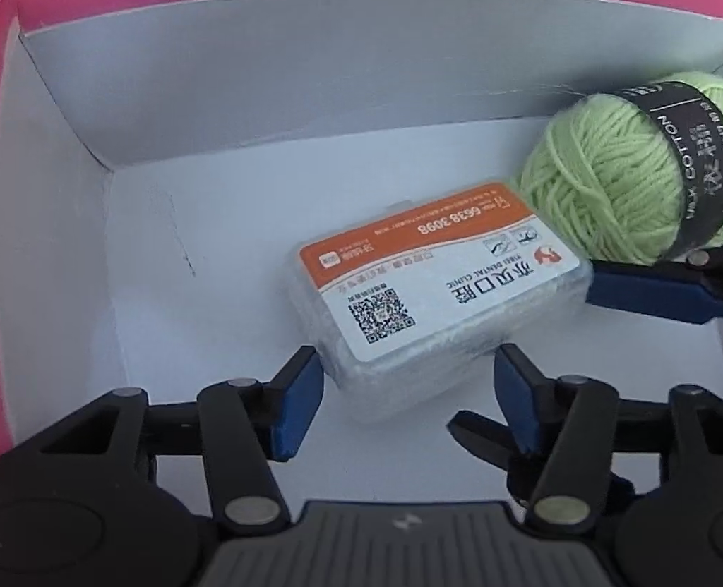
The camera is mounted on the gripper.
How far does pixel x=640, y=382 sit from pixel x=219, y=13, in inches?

8.8 in

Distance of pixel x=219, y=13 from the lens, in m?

0.111 m

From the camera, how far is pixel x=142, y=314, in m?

0.181 m

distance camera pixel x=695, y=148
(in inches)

6.1 in

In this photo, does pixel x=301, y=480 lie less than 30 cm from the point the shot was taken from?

yes

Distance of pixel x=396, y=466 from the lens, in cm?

19.0 cm

